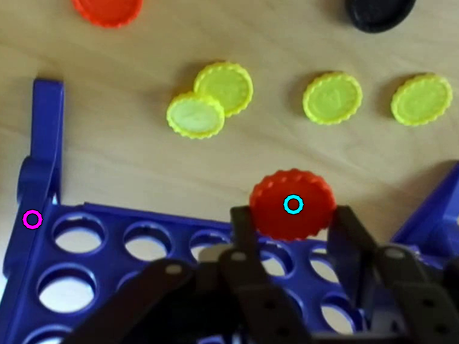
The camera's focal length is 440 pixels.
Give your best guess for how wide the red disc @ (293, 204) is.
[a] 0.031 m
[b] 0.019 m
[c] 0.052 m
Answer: a
